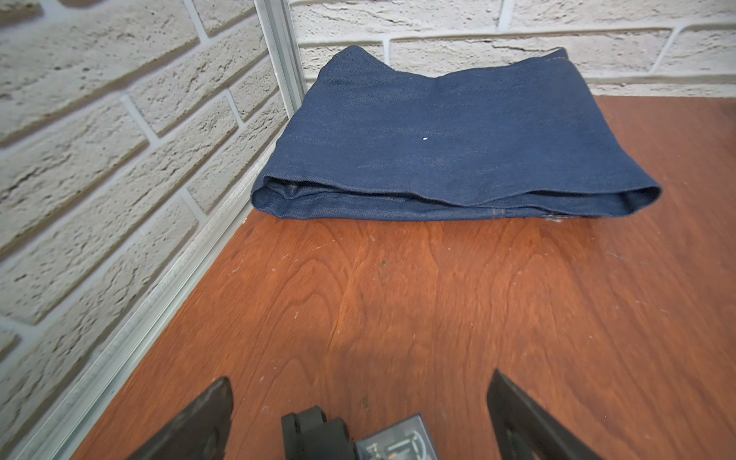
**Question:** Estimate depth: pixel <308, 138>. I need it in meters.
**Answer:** ~0.270 m

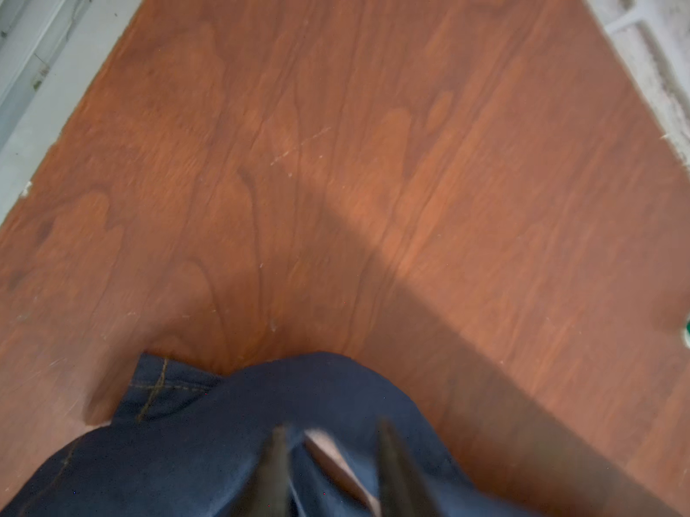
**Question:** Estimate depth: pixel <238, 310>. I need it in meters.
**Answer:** ~0.164 m

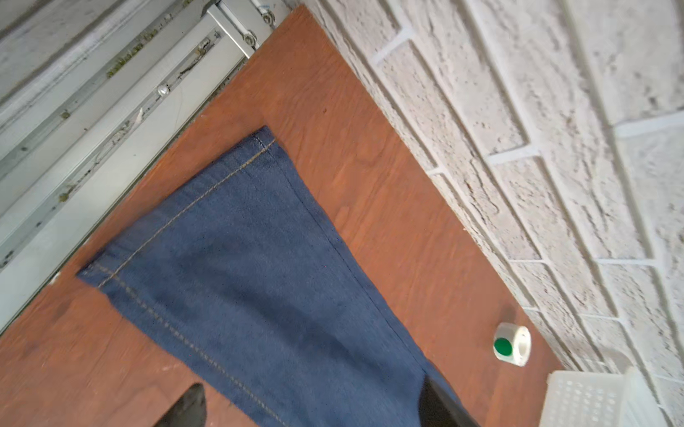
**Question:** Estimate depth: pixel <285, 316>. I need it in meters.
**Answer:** ~0.233 m

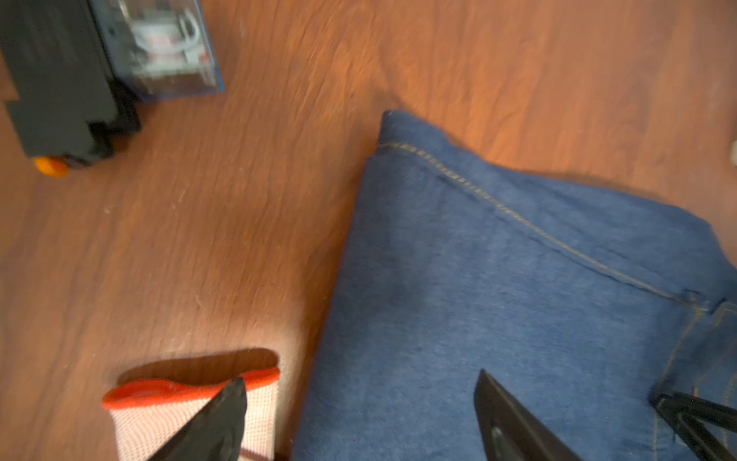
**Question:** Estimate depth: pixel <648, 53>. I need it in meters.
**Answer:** ~0.238 m

